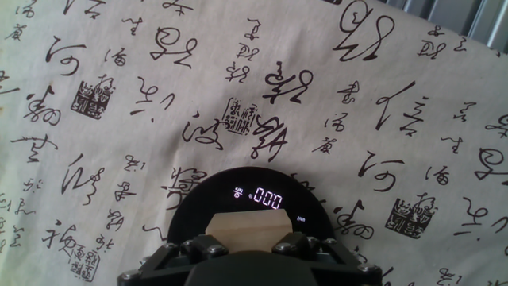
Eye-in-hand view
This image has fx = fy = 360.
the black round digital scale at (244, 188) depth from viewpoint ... 12.1 inches
